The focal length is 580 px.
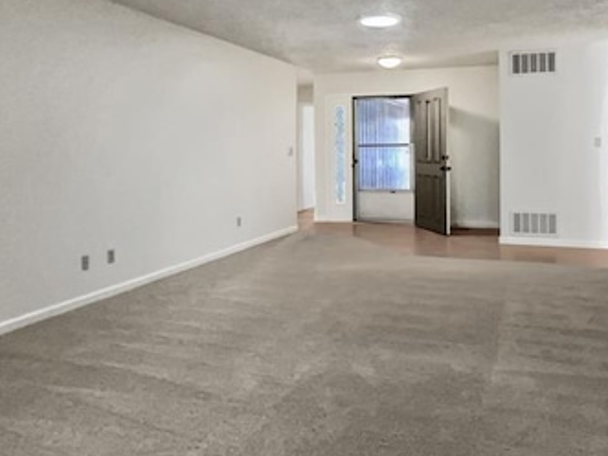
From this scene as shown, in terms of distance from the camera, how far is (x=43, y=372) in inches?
121

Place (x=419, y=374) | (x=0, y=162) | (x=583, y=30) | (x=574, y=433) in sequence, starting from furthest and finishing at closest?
(x=583, y=30) → (x=0, y=162) → (x=419, y=374) → (x=574, y=433)

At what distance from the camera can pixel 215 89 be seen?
5945 millimetres

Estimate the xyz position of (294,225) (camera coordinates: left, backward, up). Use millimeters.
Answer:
(134, -8183, 67)

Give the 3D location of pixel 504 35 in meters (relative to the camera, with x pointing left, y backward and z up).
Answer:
(-2.06, -5.75, 1.98)

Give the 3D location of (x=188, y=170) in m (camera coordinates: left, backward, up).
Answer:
(1.13, -5.57, 0.58)

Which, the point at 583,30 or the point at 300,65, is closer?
the point at 583,30

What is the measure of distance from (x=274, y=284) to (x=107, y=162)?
169cm

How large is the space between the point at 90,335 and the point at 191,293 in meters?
1.11

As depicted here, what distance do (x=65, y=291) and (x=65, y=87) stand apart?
1449mm

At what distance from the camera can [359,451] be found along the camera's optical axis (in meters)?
2.27

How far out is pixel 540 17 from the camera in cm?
494

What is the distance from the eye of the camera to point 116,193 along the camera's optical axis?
4624 mm

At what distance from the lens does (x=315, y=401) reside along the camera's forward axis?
270 centimetres

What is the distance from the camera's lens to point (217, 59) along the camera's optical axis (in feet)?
19.5

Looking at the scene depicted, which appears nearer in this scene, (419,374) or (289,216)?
(419,374)

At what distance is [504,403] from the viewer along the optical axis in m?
2.65

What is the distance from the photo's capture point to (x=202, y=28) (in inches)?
210

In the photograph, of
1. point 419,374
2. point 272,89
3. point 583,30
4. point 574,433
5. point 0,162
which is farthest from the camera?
point 272,89

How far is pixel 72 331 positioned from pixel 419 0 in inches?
133

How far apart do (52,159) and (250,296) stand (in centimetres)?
176

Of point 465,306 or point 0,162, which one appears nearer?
point 0,162

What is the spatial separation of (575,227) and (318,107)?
412cm
